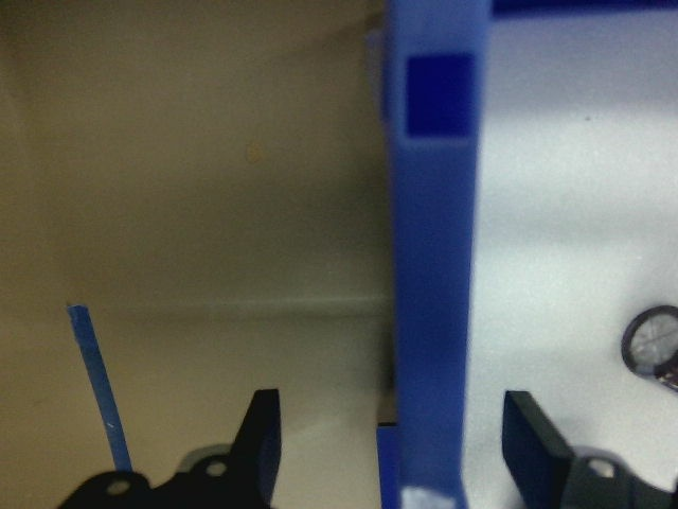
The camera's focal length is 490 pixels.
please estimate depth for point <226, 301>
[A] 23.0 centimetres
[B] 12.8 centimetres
A
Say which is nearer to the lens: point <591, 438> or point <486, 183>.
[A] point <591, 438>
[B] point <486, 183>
B
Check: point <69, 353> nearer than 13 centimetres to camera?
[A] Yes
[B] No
B
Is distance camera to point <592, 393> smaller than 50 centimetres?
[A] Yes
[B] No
A
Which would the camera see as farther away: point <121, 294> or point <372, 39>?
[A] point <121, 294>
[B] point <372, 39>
A
